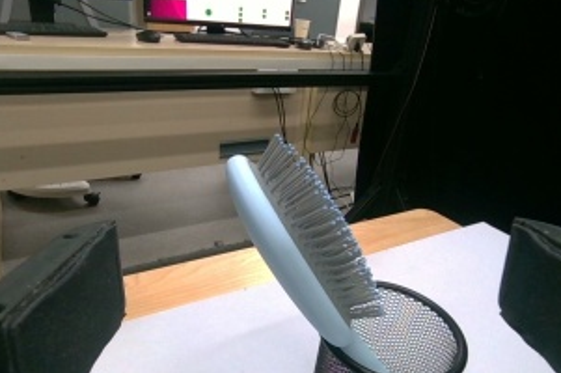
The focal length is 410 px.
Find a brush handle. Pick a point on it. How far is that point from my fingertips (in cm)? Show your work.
Where the fingertips would meet: pixel (301, 237), depth ≈ 11.4 cm
Brush handle: pixel (267, 232), depth ≈ 17.0 cm
Ahead = object depth - fingertip depth = 17.0 - 11.4 = 5.6 cm
Right of the fingertips ≈ -1.0 cm
Down from the fingertips ≈ 0.1 cm
Straight-line distance = √(ahead² + right² + down²) = √(5.6² + (-1.0)² + 0.1²) = 5.7 cm
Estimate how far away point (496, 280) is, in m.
0.470
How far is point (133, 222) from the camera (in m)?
1.732
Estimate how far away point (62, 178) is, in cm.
130.6
